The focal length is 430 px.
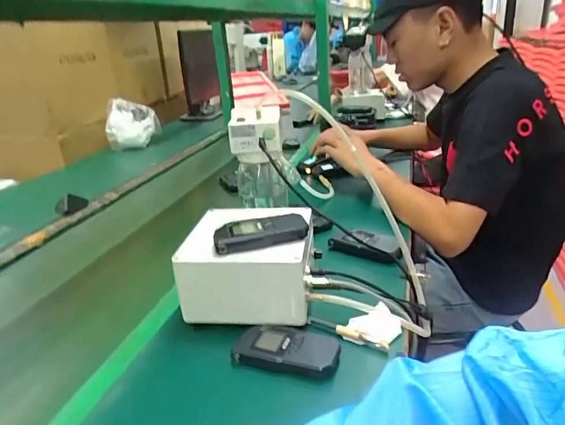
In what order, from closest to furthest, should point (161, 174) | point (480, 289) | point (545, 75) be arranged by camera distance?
point (480, 289) < point (161, 174) < point (545, 75)

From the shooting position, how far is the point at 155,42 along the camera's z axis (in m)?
1.703

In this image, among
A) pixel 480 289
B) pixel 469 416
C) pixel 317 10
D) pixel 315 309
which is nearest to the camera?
pixel 469 416

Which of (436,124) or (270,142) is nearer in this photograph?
(270,142)

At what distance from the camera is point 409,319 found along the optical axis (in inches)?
21.19

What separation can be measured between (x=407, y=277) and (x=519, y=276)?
0.400 meters

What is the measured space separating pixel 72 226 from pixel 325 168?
1.937 ft

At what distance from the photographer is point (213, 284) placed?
51.5 cm

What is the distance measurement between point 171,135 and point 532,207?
4.360 feet

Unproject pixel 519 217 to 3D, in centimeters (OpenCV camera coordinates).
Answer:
(44.7, 1.0, 80.8)

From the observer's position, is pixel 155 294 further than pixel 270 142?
Yes

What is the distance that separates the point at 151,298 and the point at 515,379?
0.723 meters

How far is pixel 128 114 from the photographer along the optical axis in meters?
1.409

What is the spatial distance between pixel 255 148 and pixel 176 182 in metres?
0.572

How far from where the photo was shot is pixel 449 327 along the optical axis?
920 millimetres

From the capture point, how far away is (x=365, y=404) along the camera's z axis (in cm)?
32.2

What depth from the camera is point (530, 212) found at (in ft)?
2.674

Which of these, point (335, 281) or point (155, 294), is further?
point (155, 294)

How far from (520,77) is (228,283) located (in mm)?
686

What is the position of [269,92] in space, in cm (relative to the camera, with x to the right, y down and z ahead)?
(-6.3, -58.2, 208.5)

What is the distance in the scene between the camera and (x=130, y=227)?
1038 millimetres

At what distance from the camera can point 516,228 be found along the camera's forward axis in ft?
2.688

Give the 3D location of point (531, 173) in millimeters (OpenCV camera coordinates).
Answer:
(450, -70, 772)
